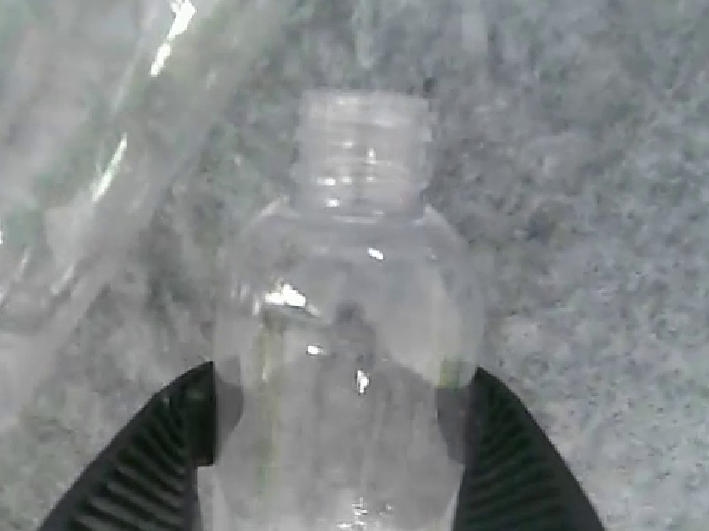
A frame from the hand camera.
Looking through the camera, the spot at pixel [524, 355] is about 12.4 centimeters away.
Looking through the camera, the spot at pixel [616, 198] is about 11.4 centimeters away.
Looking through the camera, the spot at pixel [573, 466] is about 13.3 centimeters away.
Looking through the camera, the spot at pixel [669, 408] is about 12.8 centimeters away.
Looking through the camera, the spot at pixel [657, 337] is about 12.3 centimeters away.
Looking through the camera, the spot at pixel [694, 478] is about 13.4 centimeters away.
